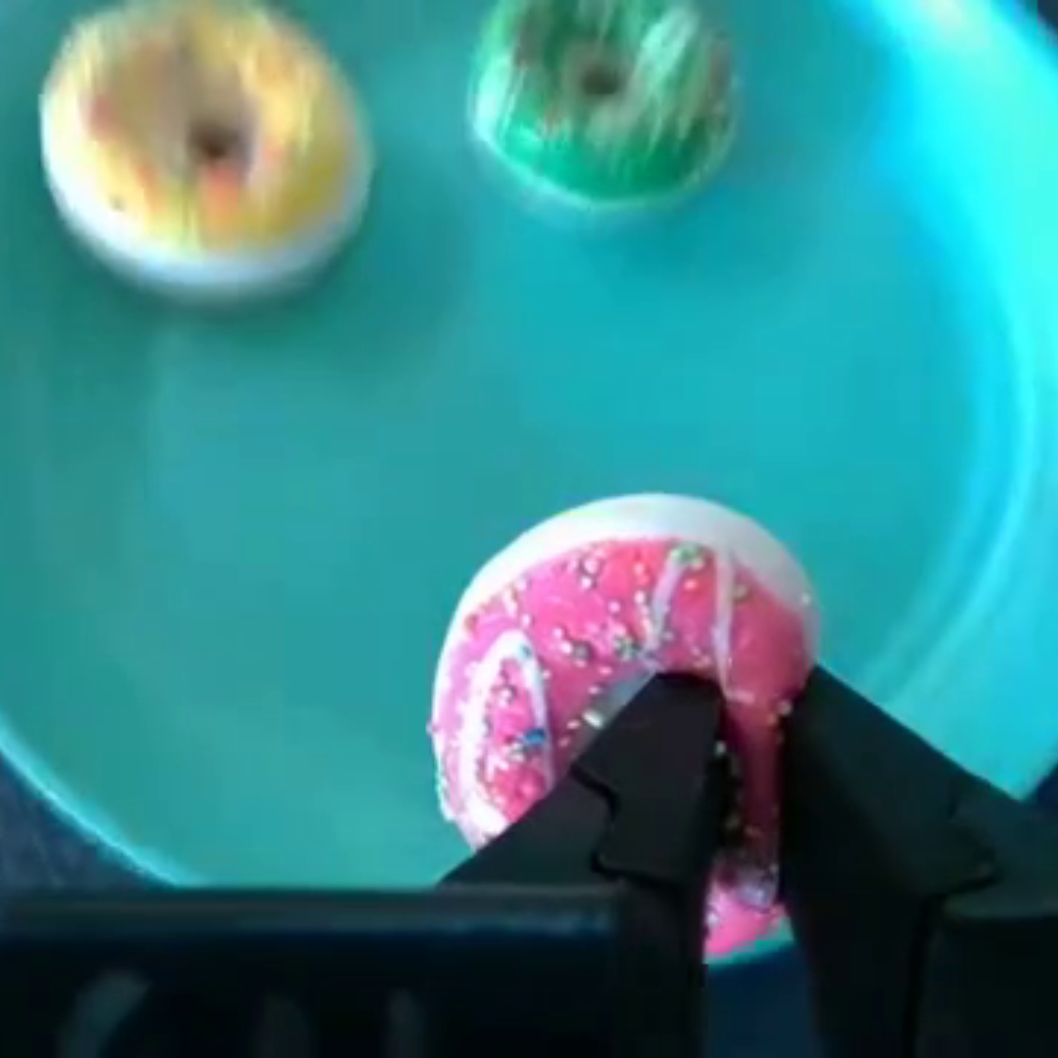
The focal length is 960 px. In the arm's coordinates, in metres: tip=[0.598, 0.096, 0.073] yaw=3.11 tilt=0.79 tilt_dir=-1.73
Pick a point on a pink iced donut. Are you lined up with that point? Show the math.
Pink iced donut: pixel (603, 662)
Spot straight below the gripper: (756, 702)
Offset right in the picture ≈ -0.018 m
Offset up in the picture ≈ -0.001 m
Picture right, in the arm's axes = (cos(yaw), sin(yaw)) = (cos(3.11), sin(3.11)) = (-1.000, 0.032)
Picture up, in the arm's axes = (-sin(yaw), cos(yaw)) = (-0.032, -1.000)
Move = offset right × picture right + offset up × picture up = -0.018 × (-1.000, 0.032) + (-0.001) × (-0.032, -1.000) = (0.018, 0.000) m
Goal = tip + move = (0.598, 0.096) + (0.018, 0.000) = (0.616, 0.096) m
Length of the move = √(0.018² + 0.000²) = 0.018 m
Lined up (within 0.02 m)? 0.018 < 0.02, so yes
